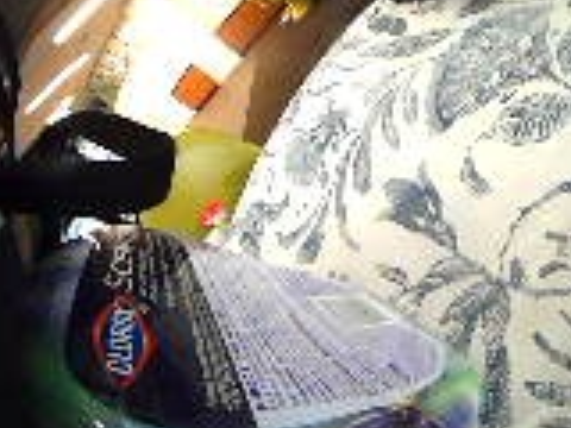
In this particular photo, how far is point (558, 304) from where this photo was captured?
0.208 ft

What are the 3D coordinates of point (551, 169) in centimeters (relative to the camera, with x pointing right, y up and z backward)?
(11.0, 1.4, -7.6)

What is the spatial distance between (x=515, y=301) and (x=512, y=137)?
79mm

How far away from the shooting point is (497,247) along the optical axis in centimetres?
9.0

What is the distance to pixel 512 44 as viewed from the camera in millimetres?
102

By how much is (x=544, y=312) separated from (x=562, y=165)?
0.207 ft

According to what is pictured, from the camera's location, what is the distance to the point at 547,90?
0.082m

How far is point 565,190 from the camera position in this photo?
0.069 metres

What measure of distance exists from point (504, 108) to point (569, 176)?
0.053 metres

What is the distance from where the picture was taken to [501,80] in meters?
0.105

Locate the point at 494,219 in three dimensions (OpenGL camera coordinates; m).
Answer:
(0.088, -0.006, -0.094)

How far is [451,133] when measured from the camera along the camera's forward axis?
12.3 centimetres

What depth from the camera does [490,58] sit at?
0.371 feet

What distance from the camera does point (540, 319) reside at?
0.068m

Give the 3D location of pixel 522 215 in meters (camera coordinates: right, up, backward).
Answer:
(0.096, -0.006, -0.083)
